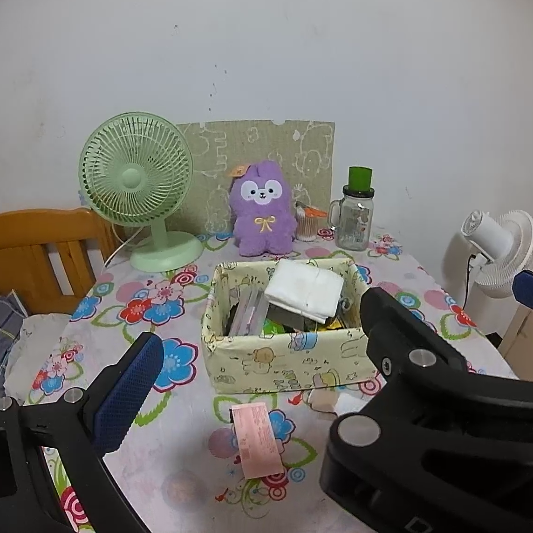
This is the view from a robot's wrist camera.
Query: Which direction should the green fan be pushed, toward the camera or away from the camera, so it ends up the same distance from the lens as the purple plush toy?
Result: Away from the camera
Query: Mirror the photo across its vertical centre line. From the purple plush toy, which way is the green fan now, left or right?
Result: Right
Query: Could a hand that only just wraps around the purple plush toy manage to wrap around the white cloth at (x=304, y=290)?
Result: Yes
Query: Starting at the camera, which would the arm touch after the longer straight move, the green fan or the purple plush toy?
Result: The purple plush toy
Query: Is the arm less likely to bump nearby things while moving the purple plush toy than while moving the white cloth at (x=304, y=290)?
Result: No
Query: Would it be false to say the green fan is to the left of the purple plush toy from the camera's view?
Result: No
